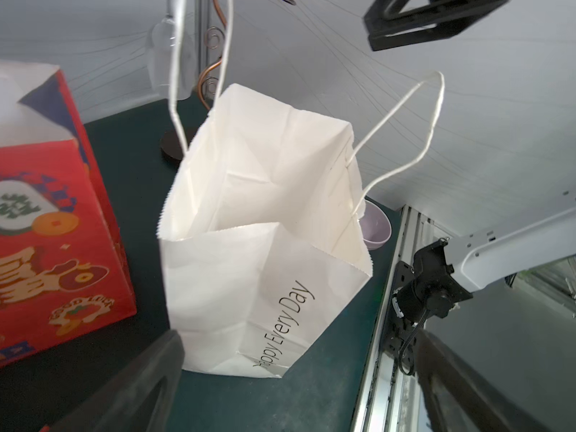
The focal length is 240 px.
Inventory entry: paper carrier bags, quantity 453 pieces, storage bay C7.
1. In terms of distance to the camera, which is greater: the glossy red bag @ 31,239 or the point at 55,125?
the glossy red bag @ 31,239
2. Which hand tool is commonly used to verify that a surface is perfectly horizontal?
A spirit level.
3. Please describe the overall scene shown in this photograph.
An open white paper bag stands on a dark green surface, with a colourful red package to its left. A white robotic or mechanical arm with a black end reaches in from the right, near a metal rail. Dark, blurred gripper fingers appear along the lower edge, and a pale wall or panel forms the background.
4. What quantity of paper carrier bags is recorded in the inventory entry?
The recorded quantity is 453 pieces.
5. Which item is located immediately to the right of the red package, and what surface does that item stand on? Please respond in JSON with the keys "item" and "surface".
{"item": "white paper bag", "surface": "dark green tabletop"}
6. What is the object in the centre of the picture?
It is an open white paper bag with two handles and printed lettering on its front.
